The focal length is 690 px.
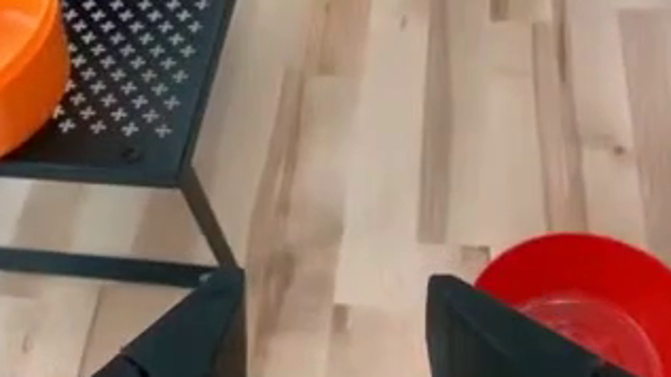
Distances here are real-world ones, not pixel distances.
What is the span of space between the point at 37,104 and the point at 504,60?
0.316m

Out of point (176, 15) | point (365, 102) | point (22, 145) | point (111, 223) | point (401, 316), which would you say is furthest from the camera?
point (365, 102)

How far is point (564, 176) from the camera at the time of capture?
1.415ft

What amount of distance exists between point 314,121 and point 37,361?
232mm

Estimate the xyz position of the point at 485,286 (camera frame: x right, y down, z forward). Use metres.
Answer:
(0.076, 0.050, 0.357)

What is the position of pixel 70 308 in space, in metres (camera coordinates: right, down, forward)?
(-0.162, 0.073, 0.408)

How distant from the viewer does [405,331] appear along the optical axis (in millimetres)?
387

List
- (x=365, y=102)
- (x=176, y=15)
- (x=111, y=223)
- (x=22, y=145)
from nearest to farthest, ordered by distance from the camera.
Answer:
(x=22, y=145)
(x=176, y=15)
(x=111, y=223)
(x=365, y=102)

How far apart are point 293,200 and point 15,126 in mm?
189

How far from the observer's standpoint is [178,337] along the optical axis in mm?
79

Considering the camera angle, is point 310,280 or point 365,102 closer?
point 310,280

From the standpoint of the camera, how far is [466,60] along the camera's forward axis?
1.591ft

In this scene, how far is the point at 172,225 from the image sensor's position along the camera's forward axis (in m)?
0.434

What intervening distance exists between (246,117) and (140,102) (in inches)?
6.41

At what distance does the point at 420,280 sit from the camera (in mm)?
403

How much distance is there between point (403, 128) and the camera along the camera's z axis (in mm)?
459

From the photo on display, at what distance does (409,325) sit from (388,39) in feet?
0.711

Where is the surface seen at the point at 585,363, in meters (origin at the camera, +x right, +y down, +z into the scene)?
(0.027, 0.019, 0.077)

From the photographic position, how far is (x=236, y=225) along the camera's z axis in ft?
1.413

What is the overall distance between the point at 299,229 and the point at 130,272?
0.108 meters

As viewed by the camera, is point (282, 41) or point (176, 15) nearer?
point (176, 15)

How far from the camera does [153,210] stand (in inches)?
17.34

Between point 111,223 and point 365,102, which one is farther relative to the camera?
point 365,102
